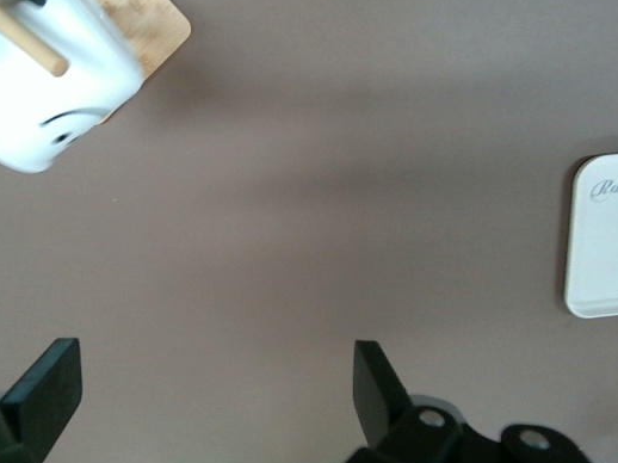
[request] Does the peg seen at (17, 30) appear on the left or right relative to the tool tip?
[reply] left
[request] Up or down, and how much, to bring the fingers in line with the peg seen at (17, 30) in the wrist camera picture (cm)?
[reply] 12.9 up
[request] Would the hand remain short of the peg seen at (17, 30) following a 10 centimeters forward move along its axis?
[reply] No
